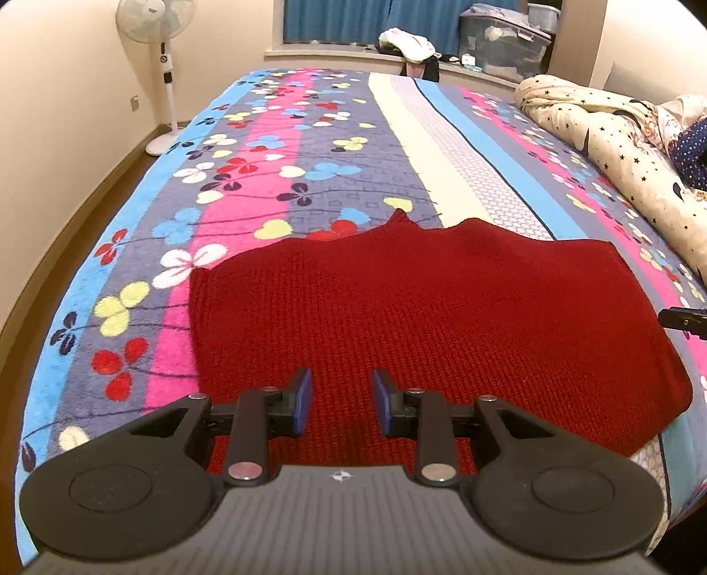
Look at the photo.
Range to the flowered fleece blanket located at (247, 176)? 47.3 cm.
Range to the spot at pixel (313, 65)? 166.6 cm.
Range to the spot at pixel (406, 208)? 44.5 cm.
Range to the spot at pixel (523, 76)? 169.1 cm.
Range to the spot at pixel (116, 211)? 121.3 cm.
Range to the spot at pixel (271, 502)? 5.1 cm.
